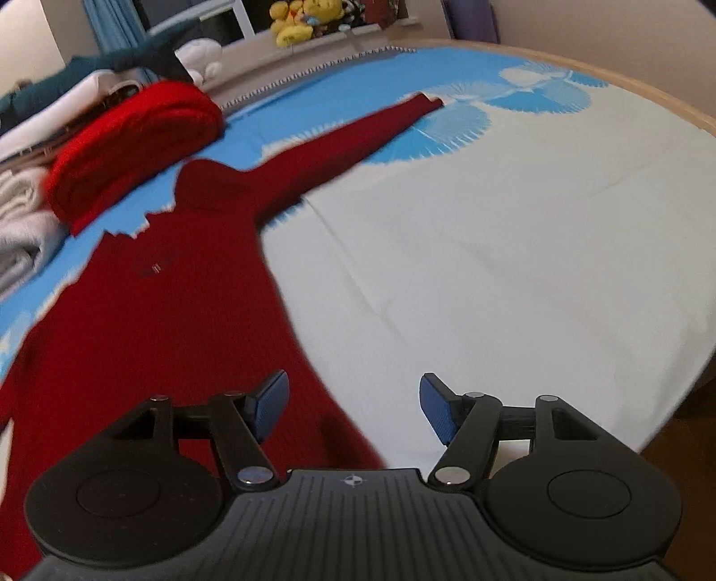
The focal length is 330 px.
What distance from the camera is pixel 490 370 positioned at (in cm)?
22.1

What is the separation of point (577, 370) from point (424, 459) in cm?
12.6

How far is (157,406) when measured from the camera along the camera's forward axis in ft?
0.261

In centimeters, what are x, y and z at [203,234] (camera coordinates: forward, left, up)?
(40.6, 20.1, 9.0)

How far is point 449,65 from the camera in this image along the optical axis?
2.629 ft

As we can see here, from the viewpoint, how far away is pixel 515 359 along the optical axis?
0.220 meters

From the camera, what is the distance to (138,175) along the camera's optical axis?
30.73 inches

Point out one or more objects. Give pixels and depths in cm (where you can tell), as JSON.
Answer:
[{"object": "sweater", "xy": [148, 313]}, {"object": "folded brighter red knit", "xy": [134, 143], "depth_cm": 69.9}, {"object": "white-and-blue cloth", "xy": [514, 267], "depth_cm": 28.0}]

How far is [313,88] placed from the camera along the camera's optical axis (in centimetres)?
95.1

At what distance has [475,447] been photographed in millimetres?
67

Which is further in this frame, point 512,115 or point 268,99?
point 268,99

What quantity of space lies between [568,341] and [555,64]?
916 mm

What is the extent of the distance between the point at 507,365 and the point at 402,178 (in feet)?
0.975

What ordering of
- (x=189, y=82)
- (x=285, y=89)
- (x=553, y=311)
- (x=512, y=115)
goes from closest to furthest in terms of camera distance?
(x=553, y=311), (x=512, y=115), (x=189, y=82), (x=285, y=89)

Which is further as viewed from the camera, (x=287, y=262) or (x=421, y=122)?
(x=421, y=122)

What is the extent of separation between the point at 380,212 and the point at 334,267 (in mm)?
96

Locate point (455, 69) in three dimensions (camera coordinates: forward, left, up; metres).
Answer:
(0.762, -0.290, 0.673)

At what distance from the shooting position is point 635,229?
0.859ft
